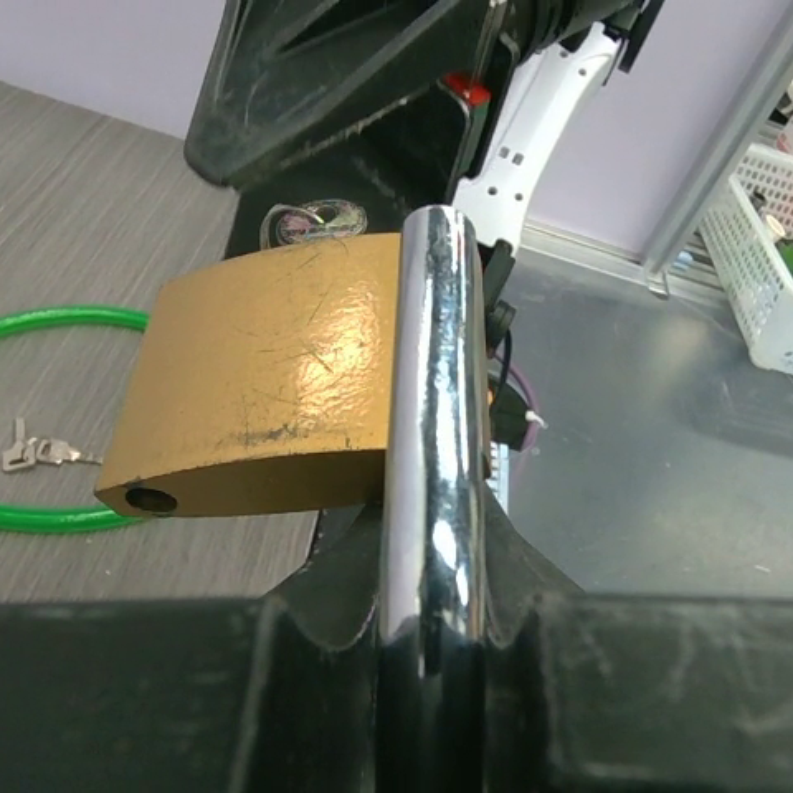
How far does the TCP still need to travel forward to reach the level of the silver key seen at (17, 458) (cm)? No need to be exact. Approx. 17 cm.
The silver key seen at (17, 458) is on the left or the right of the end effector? Left.
